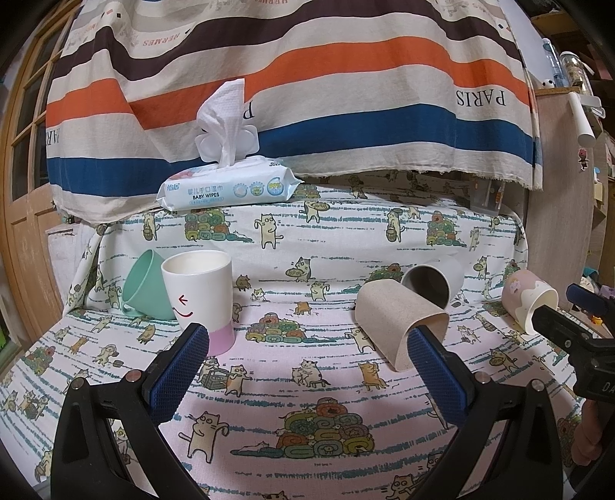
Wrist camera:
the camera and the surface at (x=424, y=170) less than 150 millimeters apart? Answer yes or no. No.
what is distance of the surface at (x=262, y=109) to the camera Approximately 343 millimeters.
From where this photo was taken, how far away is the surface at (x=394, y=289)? Approximately 262 millimeters.
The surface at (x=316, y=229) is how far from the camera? Approximately 344 millimeters.
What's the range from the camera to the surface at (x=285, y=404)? Approximately 181 millimeters.
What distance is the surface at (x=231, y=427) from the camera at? Approximately 151 millimeters.
